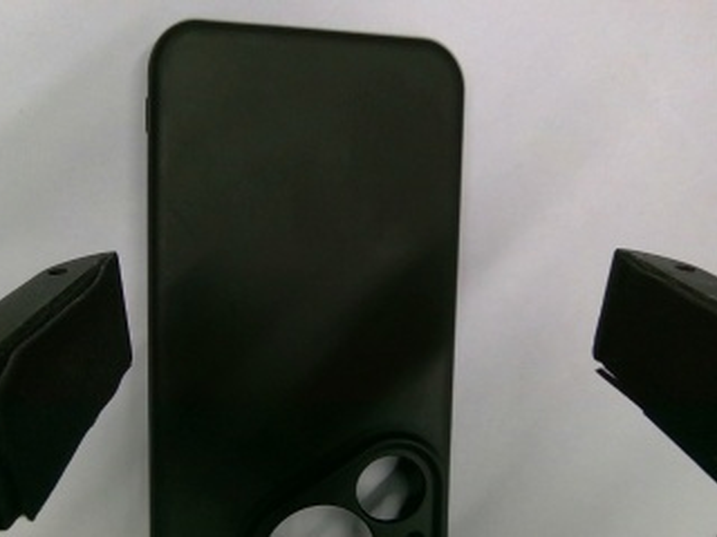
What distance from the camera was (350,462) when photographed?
0.12 metres

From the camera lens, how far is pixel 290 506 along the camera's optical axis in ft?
0.40

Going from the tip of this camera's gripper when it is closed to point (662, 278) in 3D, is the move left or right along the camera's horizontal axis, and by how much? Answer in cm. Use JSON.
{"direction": "right", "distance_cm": 4.0}

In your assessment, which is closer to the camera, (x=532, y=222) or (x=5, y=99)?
(x=5, y=99)

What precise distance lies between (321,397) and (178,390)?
0.04 metres

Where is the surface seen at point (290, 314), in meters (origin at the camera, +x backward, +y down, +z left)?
(-0.121, 0.011, 0.017)

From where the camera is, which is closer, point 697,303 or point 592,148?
point 697,303

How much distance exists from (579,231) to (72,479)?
0.15 meters

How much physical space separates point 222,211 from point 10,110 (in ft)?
0.19

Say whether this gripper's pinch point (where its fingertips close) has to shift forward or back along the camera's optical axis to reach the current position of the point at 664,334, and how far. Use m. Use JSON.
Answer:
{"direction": "back", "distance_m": 0.040}

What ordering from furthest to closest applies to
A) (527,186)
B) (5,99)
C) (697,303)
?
(527,186) → (5,99) → (697,303)

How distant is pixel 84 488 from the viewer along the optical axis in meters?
0.12

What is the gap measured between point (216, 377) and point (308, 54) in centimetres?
8.2

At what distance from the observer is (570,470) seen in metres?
0.15

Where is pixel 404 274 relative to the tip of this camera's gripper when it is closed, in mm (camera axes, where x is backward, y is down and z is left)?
(-14, -1, -8)

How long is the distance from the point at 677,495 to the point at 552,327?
7.2 cm

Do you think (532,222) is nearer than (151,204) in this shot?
No

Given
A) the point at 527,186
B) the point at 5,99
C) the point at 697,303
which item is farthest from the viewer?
the point at 527,186

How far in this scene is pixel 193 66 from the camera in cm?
11.2

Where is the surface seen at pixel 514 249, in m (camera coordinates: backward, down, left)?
(-0.142, -0.005, -0.044)

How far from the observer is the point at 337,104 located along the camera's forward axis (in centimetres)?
11.9

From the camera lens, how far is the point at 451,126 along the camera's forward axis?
126 mm

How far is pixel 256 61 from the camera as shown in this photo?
4.50 inches

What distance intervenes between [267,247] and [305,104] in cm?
3.6

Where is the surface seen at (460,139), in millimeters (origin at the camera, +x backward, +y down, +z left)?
(-127, -33, -26)

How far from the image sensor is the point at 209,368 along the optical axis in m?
0.12

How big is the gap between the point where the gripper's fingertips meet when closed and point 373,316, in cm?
1.7
